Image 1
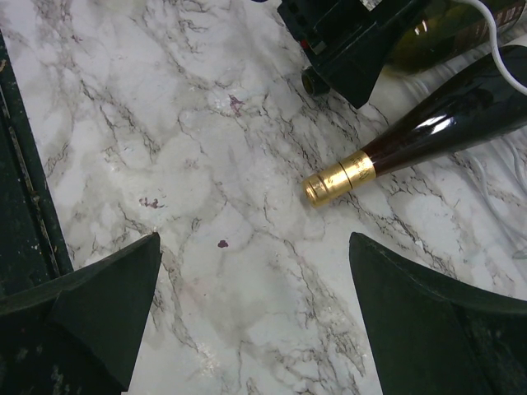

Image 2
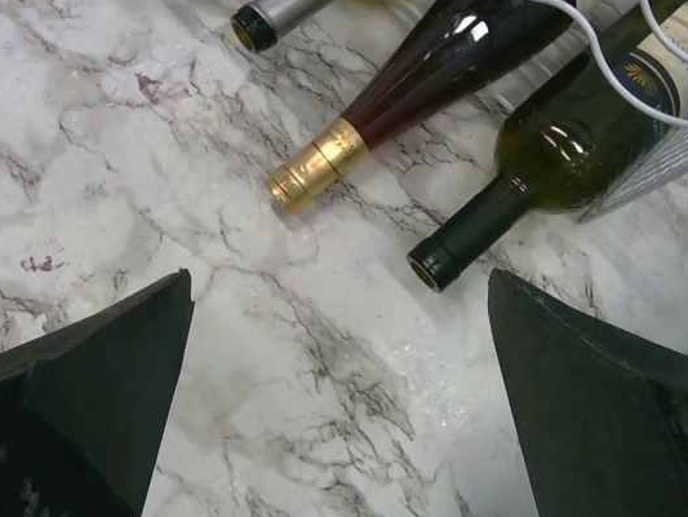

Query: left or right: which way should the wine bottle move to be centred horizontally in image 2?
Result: left
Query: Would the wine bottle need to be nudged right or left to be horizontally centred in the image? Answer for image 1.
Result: left
